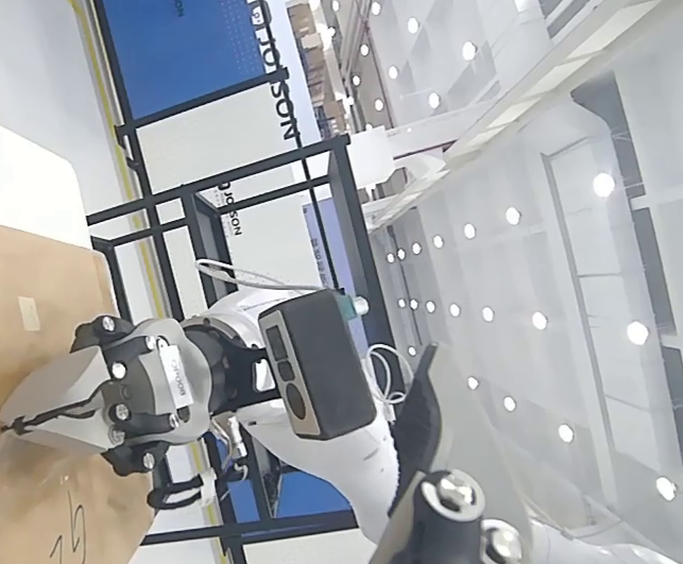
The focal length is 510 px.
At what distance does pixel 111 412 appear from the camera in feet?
0.741

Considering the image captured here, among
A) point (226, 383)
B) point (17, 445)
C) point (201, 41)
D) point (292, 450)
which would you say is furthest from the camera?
point (201, 41)

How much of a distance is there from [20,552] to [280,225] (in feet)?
9.814

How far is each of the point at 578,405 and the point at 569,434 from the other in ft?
1.012

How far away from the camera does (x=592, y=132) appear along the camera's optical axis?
5524 mm

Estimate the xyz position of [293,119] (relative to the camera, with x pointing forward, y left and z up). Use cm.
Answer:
(325.3, 28.9, 99.3)

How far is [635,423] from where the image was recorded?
565.0 cm

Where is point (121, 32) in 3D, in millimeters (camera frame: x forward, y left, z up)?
(3057, 1335, 1591)

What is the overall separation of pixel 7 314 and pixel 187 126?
10.405 feet

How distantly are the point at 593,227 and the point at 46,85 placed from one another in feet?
16.341

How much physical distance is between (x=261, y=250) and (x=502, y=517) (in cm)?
309.4

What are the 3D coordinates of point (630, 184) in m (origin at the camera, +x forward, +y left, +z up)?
(5.470, -2.511, 0.854)

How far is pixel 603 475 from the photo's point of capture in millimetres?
5660

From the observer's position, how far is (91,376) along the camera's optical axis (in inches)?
8.30

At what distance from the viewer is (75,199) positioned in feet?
2.461

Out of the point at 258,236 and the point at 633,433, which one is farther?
the point at 633,433

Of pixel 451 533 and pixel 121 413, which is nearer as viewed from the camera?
pixel 451 533

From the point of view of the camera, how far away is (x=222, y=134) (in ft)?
10.399

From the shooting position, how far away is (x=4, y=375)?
0.705 ft

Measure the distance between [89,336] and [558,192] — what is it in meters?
5.939

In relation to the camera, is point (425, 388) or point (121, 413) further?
point (121, 413)

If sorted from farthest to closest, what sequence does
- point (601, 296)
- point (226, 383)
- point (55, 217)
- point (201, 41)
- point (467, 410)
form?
1. point (601, 296)
2. point (201, 41)
3. point (55, 217)
4. point (226, 383)
5. point (467, 410)

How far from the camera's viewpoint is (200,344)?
0.981 ft
